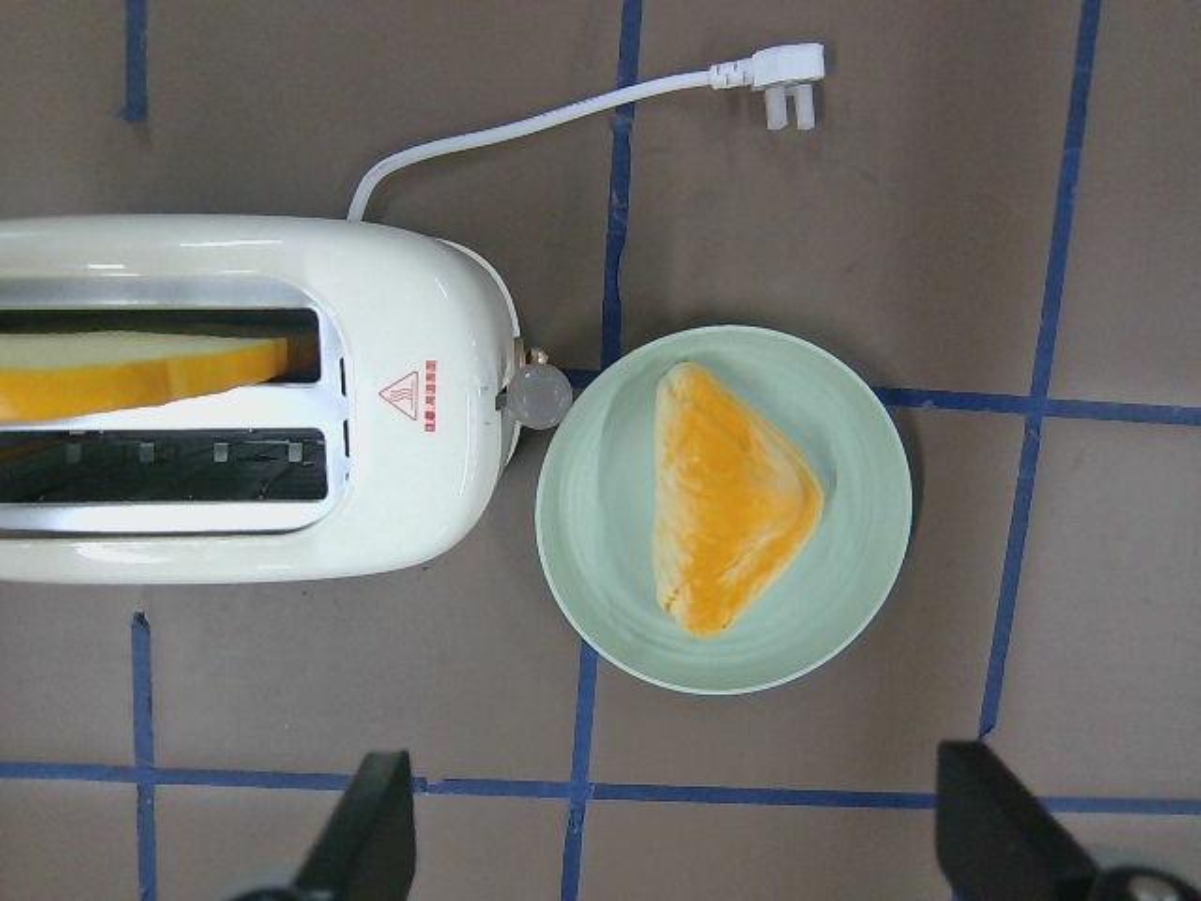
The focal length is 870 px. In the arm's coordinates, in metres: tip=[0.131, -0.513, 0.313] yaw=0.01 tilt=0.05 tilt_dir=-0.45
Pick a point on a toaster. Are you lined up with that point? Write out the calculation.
Toaster: pixel (357, 464)
Where the gripper would land: (603, 493)
Offset right in the picture: about -0.093 m
Offset up in the picture: about 0.038 m
Picture right, in the arm's axes = (cos(yaw), sin(yaw)) = (cos(0.01), sin(0.01)) = (1.000, 0.010)
Picture up, in the arm's axes = (-sin(yaw), cos(yaw)) = (-0.010, 1.000)
Move = offset right * picture right + offset up * picture up = -0.093 * (1.000, 0.010) + 0.038 * (-0.010, 1.000) = (-0.093, 0.037) m
Target = tip + move = (0.131, -0.513) + (-0.093, 0.037) = (0.038, -0.476) m
Length of the move = sqrt((-0.093)^2 + 0.037^2) = 0.100 m
Lined up (within 0.02 m)? 0.100 >= 0.02, so no
